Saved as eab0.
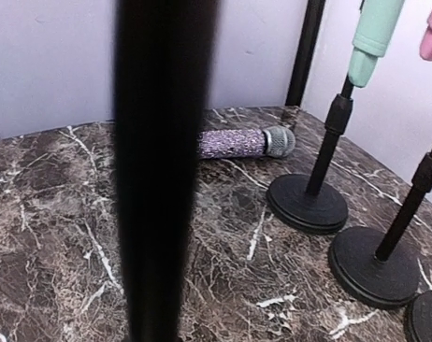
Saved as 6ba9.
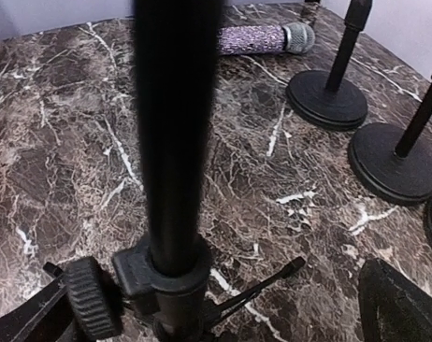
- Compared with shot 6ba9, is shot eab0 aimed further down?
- No.
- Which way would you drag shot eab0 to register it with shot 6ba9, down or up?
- Up.
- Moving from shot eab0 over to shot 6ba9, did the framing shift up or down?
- Down.
